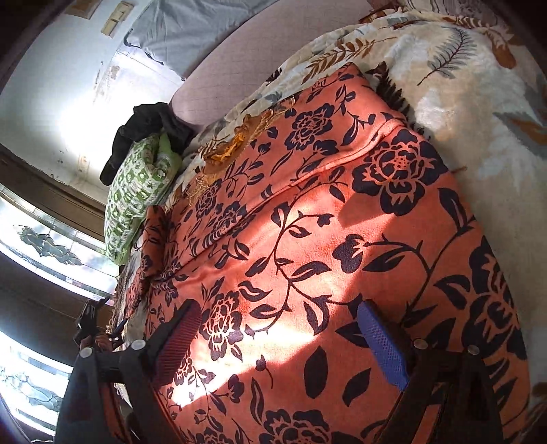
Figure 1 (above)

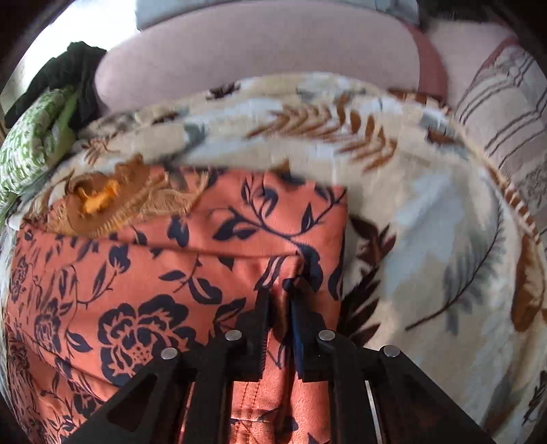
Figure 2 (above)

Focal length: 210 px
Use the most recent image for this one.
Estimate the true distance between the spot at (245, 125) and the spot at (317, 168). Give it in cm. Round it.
11 cm.

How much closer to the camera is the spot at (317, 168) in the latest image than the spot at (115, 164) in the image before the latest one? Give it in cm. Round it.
36 cm.

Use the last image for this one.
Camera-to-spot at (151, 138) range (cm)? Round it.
22 cm.

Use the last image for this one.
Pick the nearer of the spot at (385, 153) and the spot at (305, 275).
The spot at (305, 275).

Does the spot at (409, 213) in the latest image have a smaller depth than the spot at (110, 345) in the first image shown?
Yes.

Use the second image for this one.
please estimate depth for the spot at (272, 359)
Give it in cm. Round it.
9 cm.

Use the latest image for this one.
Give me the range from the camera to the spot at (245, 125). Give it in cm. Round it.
22 cm.

